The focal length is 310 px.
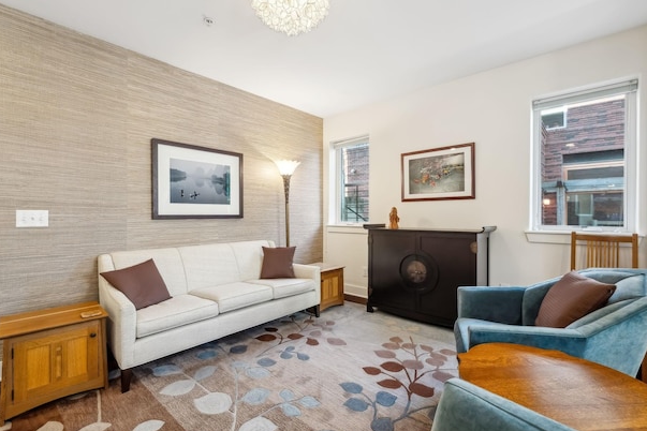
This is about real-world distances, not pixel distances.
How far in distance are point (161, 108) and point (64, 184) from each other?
3.55 feet

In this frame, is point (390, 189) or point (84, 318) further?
point (390, 189)

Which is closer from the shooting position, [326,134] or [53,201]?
[53,201]

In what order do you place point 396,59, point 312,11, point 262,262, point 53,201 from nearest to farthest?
1. point 312,11
2. point 53,201
3. point 396,59
4. point 262,262

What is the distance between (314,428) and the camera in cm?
171

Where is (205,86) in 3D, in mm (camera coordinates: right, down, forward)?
(-1277, -1398, 3314)

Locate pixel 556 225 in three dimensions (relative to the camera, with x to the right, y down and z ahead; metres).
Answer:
(2.22, 0.10, 2.98)

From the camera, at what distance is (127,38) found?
2578 mm

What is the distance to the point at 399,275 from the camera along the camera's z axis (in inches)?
136

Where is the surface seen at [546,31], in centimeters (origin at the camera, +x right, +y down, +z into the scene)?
(182, -150, 252)

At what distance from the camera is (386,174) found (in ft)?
13.3

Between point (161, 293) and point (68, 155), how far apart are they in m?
1.32

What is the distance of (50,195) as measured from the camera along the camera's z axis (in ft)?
7.73

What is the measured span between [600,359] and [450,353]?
52.6 inches

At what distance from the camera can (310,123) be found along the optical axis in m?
4.55

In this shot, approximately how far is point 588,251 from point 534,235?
0.41m

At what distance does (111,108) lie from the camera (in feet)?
8.73

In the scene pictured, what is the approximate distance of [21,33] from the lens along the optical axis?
7.33ft

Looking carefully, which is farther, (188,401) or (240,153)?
(240,153)

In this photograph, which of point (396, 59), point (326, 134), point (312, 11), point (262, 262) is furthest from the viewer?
point (326, 134)

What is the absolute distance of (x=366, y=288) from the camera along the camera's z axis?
4.17 meters

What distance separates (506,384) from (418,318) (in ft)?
7.65

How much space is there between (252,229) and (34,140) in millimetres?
2113
